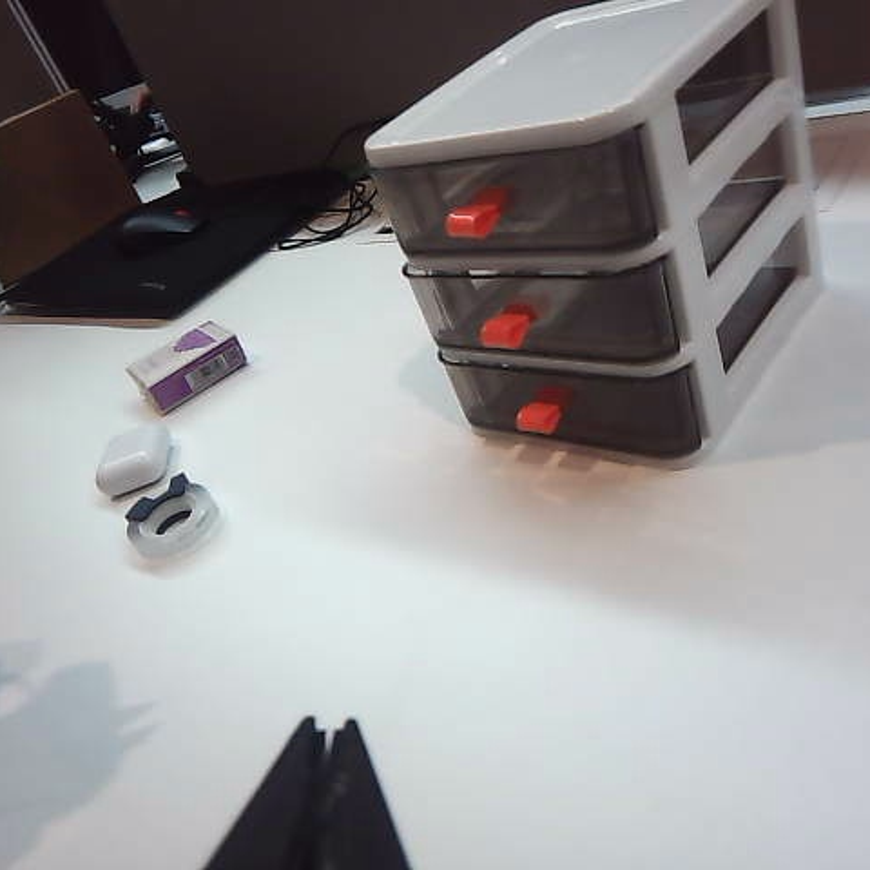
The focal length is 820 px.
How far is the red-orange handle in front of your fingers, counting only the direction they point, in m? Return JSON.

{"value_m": 0.259}

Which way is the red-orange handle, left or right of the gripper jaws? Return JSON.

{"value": "right"}

